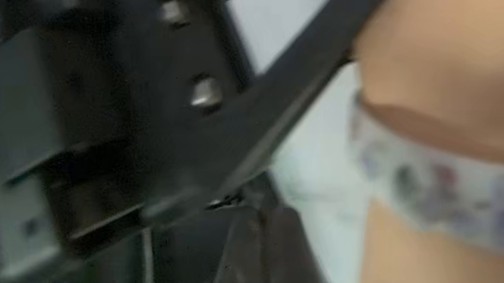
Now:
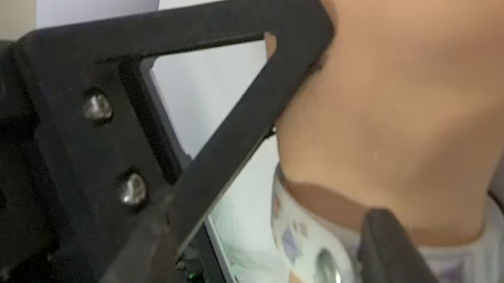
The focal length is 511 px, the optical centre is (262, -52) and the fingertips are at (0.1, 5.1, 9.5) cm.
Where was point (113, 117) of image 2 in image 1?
[189, 24]
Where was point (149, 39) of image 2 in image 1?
out of view
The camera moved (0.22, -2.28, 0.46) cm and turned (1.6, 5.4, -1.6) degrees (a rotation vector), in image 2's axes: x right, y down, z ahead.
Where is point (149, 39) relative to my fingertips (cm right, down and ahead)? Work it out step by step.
Same point in image 1: out of view, so can't triangulate
Estimated depth ≈ 13.8 cm
Right of the camera ≈ -3.0 cm
Down from the camera ≈ 2.3 cm
Offset = (right, down, depth) - fingertips = (-3.0, 2.3, 13.8) - (0.1, 5.1, 9.5) = (-3.1, -2.8, 4.3) cm
Would closing now pinch that exact spot? no
